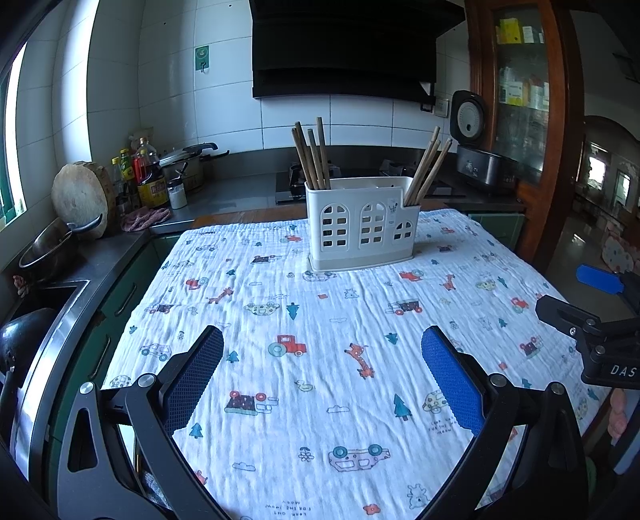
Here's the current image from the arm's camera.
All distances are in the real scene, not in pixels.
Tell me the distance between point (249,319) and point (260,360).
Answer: Approximately 7.3 cm.
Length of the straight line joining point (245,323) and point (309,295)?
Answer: Approximately 10.2 cm.
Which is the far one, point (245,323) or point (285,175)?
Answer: Point (285,175).
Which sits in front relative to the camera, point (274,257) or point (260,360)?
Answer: Point (260,360).
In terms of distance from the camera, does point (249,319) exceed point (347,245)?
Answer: No.
